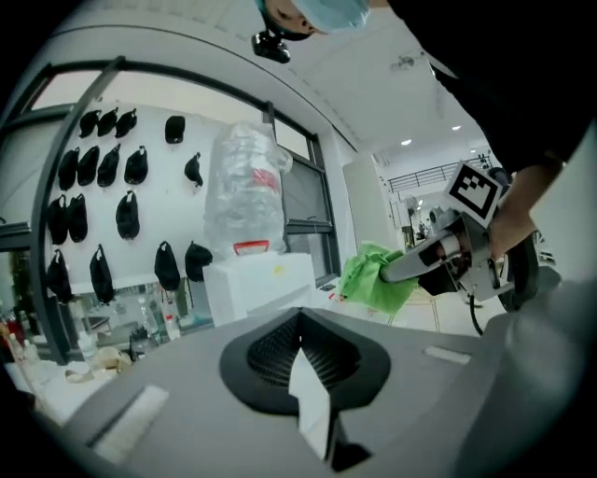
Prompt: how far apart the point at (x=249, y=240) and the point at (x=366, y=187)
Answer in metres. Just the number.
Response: 1.683

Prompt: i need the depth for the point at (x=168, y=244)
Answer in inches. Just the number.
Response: 25.2

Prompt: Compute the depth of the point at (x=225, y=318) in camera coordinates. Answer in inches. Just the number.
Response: 12.7

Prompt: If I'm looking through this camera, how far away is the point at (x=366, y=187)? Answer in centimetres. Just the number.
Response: 160.7

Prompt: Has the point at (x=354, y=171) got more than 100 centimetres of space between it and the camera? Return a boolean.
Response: True

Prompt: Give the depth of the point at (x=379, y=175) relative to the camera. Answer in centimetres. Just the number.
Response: 156.1

